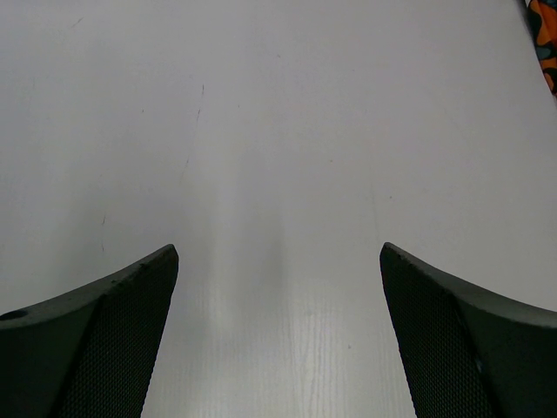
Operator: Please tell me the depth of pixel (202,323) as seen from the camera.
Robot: ~25.3 cm
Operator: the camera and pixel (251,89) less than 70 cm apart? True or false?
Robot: True
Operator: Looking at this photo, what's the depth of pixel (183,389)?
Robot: ~23.8 cm
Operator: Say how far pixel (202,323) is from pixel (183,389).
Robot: ~4.6 cm
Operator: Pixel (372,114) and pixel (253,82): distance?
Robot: ~12.4 cm
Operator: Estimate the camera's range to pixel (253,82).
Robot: ~32.1 cm
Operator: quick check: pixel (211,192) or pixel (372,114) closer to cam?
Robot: Pixel (211,192)
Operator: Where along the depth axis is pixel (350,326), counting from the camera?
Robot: ~28.4 cm
